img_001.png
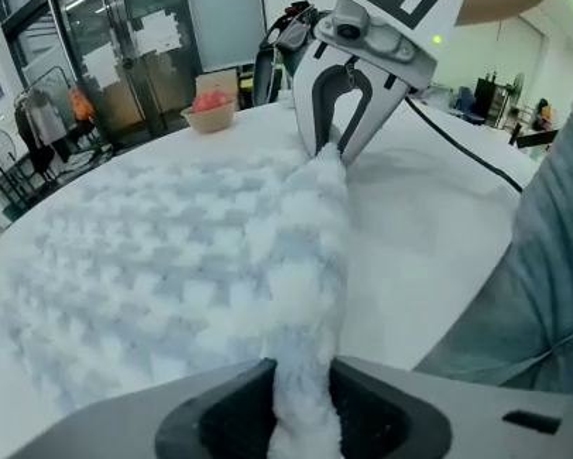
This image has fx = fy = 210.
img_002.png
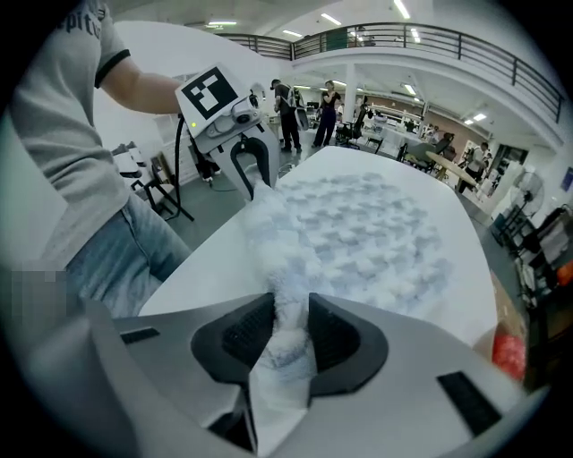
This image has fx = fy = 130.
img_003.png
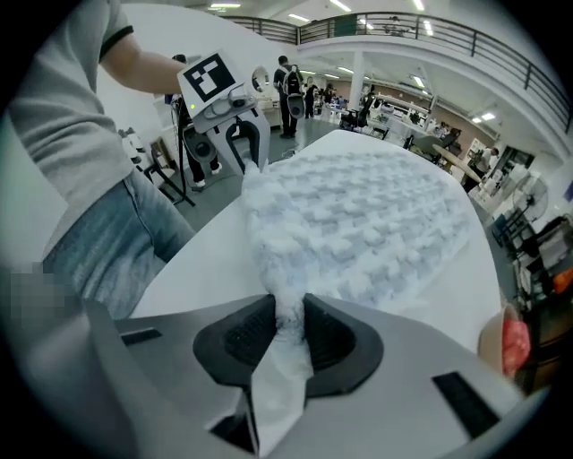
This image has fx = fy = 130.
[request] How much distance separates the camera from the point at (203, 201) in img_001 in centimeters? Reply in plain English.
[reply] It's about 21.3 cm away.
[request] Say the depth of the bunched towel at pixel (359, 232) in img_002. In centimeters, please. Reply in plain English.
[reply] I'd say 20.8 cm.
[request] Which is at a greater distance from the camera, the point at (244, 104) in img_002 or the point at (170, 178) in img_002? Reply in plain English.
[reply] That would be the point at (170, 178) in img_002.
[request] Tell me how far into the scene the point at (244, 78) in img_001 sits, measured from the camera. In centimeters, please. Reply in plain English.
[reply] About 272.0 cm from the camera.
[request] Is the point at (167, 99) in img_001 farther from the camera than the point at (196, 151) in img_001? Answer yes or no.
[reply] yes
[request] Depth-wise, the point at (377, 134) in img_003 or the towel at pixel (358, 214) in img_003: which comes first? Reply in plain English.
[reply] Closer: the towel at pixel (358, 214) in img_003
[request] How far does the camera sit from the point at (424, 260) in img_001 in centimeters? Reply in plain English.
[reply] It's 16.3 cm away.
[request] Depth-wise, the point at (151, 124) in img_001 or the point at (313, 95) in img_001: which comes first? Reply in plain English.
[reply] The point at (313, 95) in img_001 is nearer the lens.
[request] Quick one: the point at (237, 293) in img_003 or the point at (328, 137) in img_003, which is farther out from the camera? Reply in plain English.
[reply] The point at (328, 137) in img_003, by depth.
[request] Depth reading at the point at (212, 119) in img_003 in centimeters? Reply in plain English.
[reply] About 15.9 cm from the camera.
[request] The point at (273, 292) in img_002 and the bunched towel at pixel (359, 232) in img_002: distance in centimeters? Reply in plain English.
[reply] That's roughly 16.9 cm.
